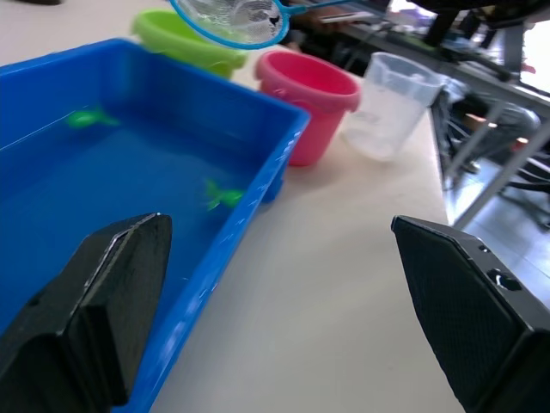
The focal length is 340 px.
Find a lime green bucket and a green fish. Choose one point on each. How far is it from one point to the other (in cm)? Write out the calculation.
Lime green bucket: at (167, 36), depth ≈ 28.5 cm
Green fish: at (79, 120), depth ≈ 28.3 cm
Offset across the image ≈ 10.3 cm
Depth offset = 28.5 - 28.3 = 0.2 cm
Straight-line distance = √(offset across the image² + depth offset²) = √(10.3² + 0.2²) = 10.3 cm
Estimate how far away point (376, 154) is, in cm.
43.1
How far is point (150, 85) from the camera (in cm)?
31.0
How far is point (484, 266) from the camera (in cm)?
6.5
